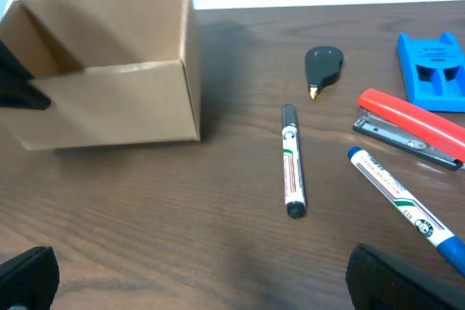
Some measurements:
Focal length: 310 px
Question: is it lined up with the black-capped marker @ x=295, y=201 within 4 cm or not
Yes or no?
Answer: No.

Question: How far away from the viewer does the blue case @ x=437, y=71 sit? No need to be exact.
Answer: Roughly 31 cm.

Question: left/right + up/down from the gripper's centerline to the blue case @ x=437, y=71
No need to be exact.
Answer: 24 cm to the right and 2 cm up.

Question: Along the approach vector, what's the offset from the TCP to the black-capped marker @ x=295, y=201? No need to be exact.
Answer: Roughly 14 cm.

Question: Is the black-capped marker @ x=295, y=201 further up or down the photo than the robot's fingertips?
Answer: Up.

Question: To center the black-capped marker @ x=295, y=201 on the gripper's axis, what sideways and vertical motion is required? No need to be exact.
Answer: 8 cm to the right and 6 cm down.

